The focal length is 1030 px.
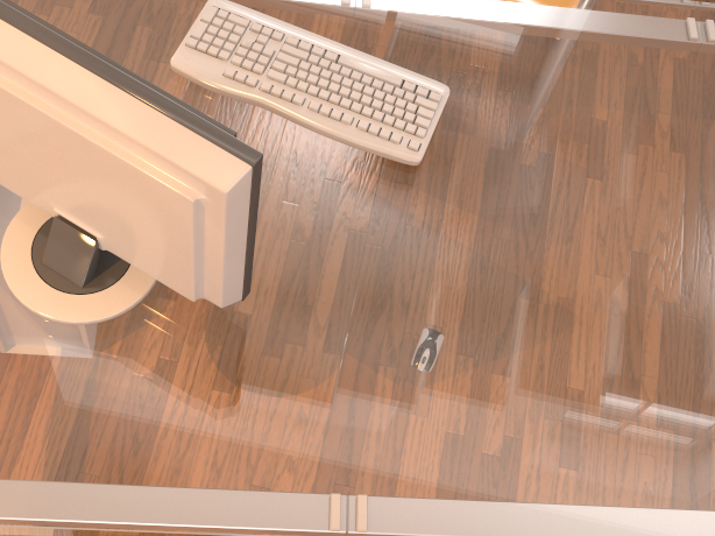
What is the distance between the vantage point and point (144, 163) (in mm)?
1297

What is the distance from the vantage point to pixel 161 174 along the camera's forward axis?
1293 mm

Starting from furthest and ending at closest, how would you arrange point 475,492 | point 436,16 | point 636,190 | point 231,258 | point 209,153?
point 436,16
point 636,190
point 475,492
point 231,258
point 209,153

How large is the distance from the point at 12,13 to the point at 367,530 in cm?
84

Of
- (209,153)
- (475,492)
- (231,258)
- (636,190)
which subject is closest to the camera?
(209,153)

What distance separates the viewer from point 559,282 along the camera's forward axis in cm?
170

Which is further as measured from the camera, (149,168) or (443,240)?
(443,240)

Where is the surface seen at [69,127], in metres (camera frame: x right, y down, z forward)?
(-0.36, -0.18, 1.31)

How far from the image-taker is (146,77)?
1784 mm

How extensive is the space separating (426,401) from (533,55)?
2.40ft

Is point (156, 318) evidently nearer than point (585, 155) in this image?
Yes

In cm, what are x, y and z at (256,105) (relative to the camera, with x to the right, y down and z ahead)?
(-17, -28, 178)

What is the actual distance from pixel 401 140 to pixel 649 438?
0.64m

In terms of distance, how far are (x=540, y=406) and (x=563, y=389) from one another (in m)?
0.05

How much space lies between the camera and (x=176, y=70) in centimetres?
178

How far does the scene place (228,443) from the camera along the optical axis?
150 cm

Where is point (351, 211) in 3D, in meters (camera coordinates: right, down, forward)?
(-0.01, -0.09, 1.71)

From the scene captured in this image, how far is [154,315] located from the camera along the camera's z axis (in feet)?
5.18

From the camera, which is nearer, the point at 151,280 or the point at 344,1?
the point at 151,280

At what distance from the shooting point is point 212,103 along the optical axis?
5.83 feet

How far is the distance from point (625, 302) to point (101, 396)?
2.79 ft

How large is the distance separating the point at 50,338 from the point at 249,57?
60cm

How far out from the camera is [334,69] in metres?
1.81
